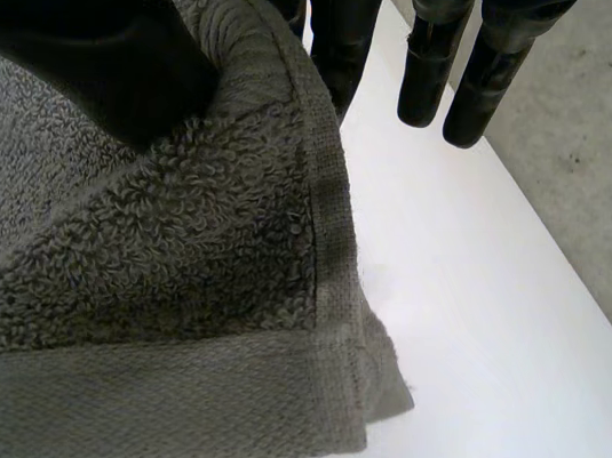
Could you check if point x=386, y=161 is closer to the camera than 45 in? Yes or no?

Yes.

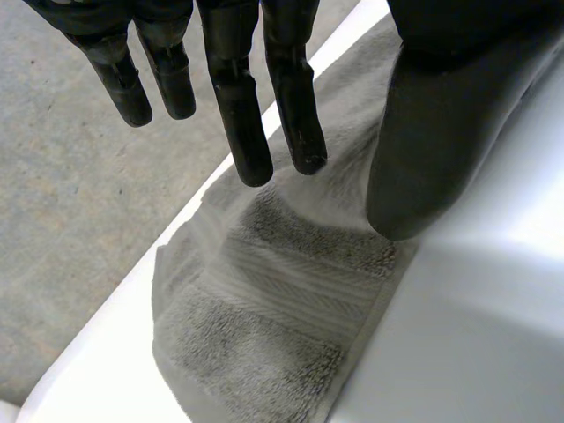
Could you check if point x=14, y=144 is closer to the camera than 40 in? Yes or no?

Yes.

